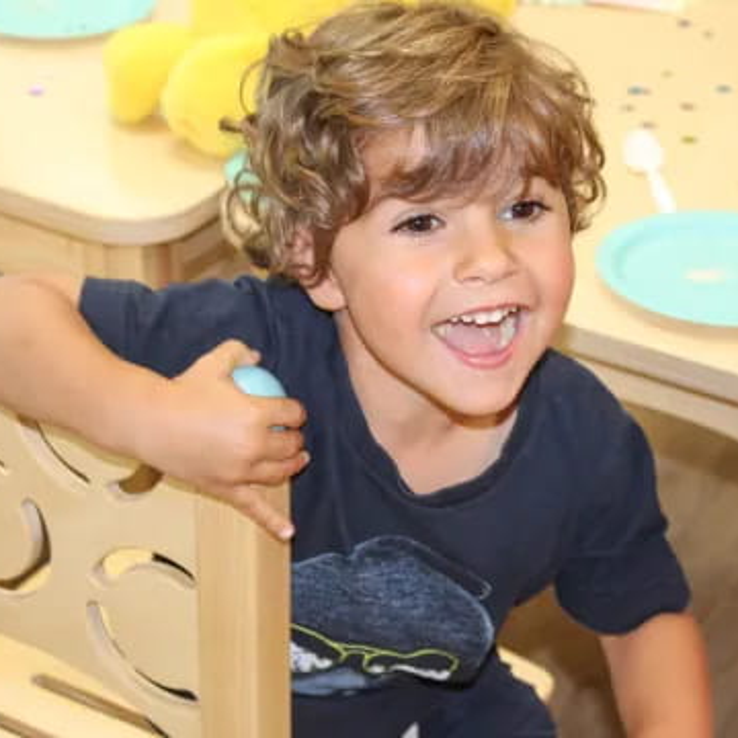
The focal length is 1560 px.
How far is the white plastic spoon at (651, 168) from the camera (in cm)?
134.1
